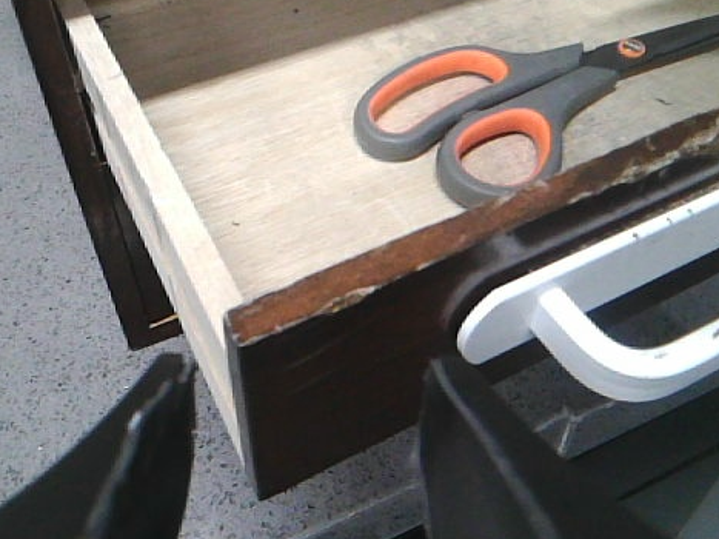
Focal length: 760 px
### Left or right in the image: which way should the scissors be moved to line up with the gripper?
Left

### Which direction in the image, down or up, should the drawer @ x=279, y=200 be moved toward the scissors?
Up

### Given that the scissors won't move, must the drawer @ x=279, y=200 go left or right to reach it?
Right

